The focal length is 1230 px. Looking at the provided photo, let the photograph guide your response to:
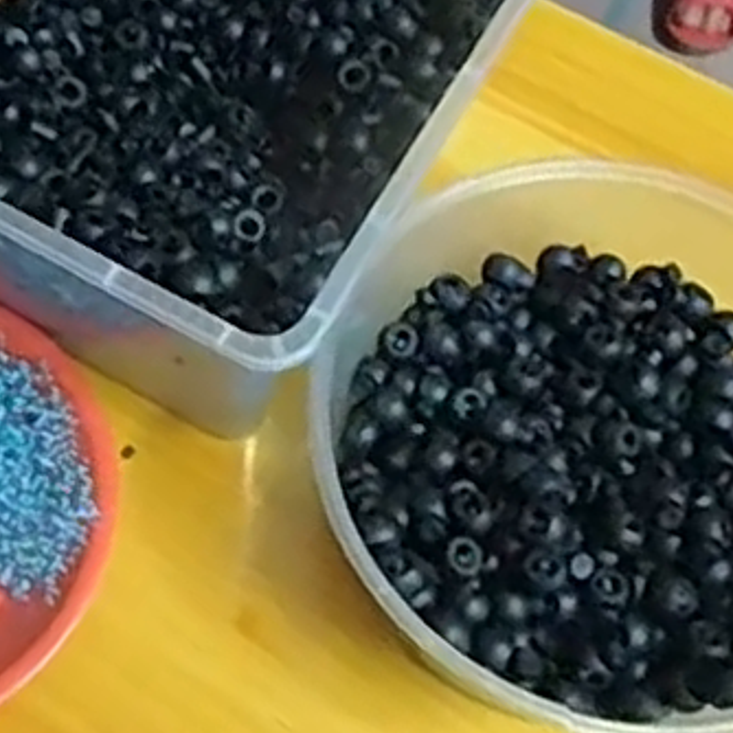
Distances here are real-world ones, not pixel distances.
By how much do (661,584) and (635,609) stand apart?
0.047ft

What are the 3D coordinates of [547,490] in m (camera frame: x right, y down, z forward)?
(0.068, 0.047, 0.477)

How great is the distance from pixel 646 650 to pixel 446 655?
0.310ft

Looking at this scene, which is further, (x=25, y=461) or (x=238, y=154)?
(x=238, y=154)

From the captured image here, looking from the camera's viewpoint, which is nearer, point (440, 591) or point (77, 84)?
point (440, 591)

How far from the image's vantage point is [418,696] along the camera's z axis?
52.1 centimetres

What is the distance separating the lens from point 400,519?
48.3 cm

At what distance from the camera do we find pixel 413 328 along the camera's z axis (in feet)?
1.71

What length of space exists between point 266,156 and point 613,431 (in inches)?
7.73

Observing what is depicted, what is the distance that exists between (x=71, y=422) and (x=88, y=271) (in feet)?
0.38

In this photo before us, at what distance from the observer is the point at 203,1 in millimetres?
579

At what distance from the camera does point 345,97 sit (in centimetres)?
55.5

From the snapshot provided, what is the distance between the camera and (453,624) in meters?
0.46

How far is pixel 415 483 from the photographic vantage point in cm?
49.3

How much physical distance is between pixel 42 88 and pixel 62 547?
196mm

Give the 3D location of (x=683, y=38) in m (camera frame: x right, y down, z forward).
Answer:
(0.342, -0.358, 1.375)

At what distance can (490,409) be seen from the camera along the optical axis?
0.51 metres

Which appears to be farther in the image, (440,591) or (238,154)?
(238,154)

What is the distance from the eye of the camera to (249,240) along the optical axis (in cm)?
48.0

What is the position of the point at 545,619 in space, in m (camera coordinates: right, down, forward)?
(0.067, 0.096, 0.479)

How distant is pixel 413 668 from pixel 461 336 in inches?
5.53
